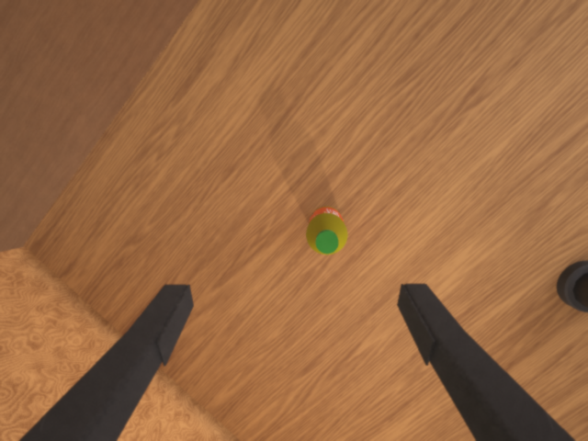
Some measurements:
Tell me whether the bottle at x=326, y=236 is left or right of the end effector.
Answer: Right.
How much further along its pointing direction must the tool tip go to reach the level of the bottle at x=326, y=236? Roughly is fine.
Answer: 23 cm.
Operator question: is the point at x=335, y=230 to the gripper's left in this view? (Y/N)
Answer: N.
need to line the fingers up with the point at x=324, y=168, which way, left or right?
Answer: Right.
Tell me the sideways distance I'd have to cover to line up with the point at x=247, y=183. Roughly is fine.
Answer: Left: 9 cm.
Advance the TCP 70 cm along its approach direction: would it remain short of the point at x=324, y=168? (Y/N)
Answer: N.
